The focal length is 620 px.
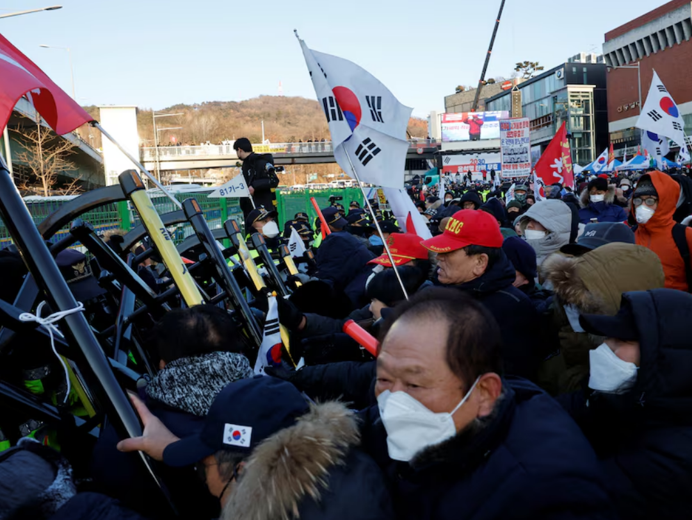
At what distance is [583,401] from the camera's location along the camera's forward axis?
7.61 ft

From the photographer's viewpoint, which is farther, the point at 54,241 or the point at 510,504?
the point at 54,241

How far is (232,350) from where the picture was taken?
2531 mm

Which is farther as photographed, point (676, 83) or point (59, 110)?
point (676, 83)

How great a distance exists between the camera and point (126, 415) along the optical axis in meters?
1.90

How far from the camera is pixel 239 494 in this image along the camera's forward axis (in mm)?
1598

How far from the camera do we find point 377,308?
3.61m

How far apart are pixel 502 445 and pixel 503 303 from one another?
1683 mm

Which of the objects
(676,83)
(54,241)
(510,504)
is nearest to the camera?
(510,504)

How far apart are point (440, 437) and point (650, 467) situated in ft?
2.47

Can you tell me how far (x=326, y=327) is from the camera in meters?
3.73

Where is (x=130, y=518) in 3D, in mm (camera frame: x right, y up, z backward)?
(-667, -800, -1920)

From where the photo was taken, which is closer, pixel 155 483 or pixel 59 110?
pixel 155 483

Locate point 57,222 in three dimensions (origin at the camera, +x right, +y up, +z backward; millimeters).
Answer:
(-1306, 171, -2805)

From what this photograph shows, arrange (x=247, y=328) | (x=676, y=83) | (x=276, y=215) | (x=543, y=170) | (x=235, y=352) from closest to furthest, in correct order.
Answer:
1. (x=235, y=352)
2. (x=247, y=328)
3. (x=276, y=215)
4. (x=543, y=170)
5. (x=676, y=83)

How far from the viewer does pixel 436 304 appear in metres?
1.72

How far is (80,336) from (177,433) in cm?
50

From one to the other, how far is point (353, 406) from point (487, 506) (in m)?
1.58

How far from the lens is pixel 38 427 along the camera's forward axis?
8.77 feet

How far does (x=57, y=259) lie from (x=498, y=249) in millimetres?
2338

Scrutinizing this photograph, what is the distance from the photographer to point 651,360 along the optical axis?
1941mm

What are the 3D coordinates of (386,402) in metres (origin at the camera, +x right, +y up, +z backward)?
(0.12, -0.40, -1.73)

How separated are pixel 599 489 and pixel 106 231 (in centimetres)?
619
